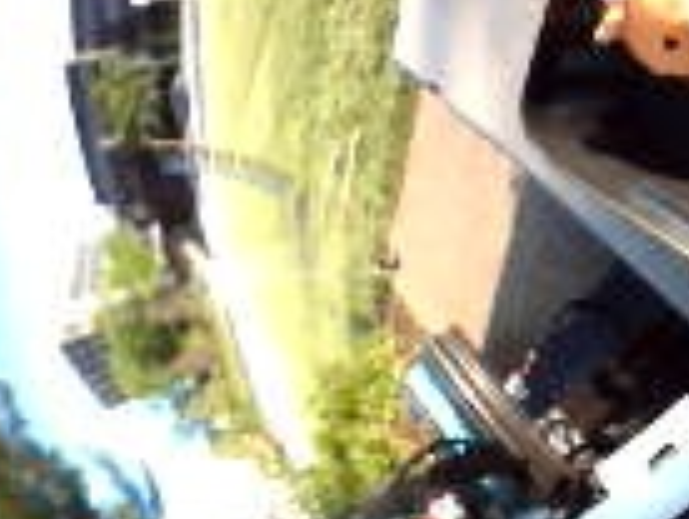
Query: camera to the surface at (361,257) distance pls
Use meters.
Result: Roughly 2.552 m.
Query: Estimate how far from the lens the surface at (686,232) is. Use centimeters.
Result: Estimated at 16.9 cm.
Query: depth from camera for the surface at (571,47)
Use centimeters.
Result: 22.0 cm or so.
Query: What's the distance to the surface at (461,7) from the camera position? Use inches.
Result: 17.4 in.
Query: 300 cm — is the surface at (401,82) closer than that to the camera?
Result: yep
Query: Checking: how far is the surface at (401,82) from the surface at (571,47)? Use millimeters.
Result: Somewhere around 1454 mm.
